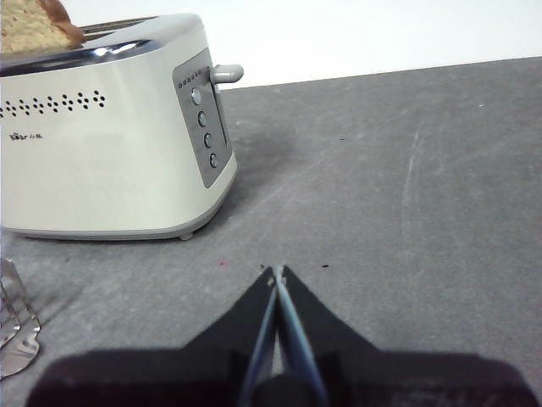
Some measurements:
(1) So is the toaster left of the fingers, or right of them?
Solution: left
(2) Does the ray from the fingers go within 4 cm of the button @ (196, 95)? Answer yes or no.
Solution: No
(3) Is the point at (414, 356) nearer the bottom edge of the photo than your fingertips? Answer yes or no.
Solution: Yes
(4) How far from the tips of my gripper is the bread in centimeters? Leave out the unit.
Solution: 30.6
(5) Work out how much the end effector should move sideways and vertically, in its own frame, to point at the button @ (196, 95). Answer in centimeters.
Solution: left: 7.1 / up: 3.8
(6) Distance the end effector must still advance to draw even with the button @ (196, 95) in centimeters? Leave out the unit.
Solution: 24.3
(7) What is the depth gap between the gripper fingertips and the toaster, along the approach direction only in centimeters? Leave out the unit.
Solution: 20.0
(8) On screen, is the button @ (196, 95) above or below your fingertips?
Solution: Above
